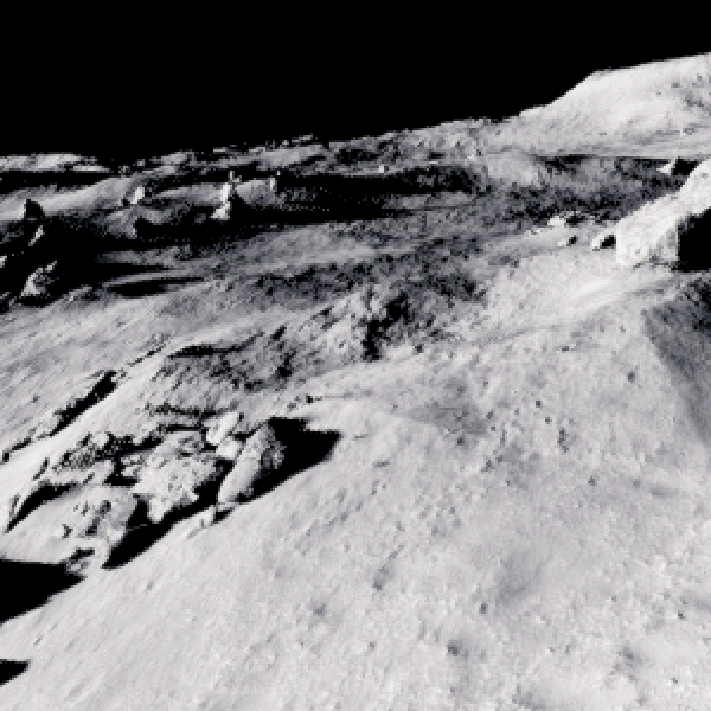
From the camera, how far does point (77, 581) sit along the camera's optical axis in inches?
590

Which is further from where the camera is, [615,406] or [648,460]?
[615,406]

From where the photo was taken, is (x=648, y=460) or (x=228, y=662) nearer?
(x=228, y=662)

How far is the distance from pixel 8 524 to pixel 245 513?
295 inches

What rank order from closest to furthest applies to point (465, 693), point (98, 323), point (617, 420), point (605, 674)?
point (605, 674) < point (465, 693) < point (617, 420) < point (98, 323)

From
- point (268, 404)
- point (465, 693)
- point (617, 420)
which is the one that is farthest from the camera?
point (268, 404)

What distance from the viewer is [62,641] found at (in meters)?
12.7

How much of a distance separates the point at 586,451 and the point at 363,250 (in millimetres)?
57775

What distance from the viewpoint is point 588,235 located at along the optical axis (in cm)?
5408

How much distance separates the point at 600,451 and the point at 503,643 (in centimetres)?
468

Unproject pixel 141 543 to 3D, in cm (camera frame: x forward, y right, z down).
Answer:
(1525, -431, 389)

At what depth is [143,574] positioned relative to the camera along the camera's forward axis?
13928 millimetres

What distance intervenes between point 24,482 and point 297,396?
8.97m

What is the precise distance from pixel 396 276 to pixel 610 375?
36441 millimetres

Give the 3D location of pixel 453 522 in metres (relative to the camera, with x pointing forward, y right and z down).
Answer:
(11.15, 1.50, 2.57)

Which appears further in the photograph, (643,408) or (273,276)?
(273,276)

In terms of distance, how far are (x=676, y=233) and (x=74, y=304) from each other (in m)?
46.8

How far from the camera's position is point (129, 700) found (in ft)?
33.3

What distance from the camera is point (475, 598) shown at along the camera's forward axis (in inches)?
360

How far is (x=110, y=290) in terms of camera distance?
58268mm

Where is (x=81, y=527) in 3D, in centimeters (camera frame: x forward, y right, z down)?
(1648, -589, 382)

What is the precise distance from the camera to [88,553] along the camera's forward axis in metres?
15.8

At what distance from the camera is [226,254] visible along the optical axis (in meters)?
80.7
